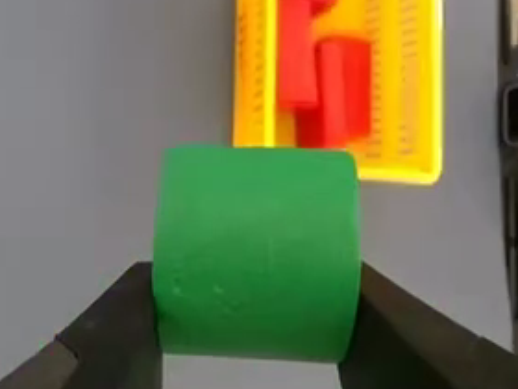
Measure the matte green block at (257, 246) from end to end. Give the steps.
True size ≈ 3.5 cm
Edge pixels: (251, 357), (263, 148)
Size in the image = √((263 - 251)² + (357 - 148)²) = 209 px
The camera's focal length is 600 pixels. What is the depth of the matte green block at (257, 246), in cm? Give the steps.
Depth = focal length · true size / size in the image = 600 · 3.5 / 209 = 10.0 cm
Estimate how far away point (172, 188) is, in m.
0.100
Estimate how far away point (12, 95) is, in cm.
29.4
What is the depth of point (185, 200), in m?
0.098
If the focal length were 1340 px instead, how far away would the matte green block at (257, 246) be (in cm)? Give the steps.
Depth = focal length · true size / size in the image = 1340 · 3.5 / 209 = 22.4 cm
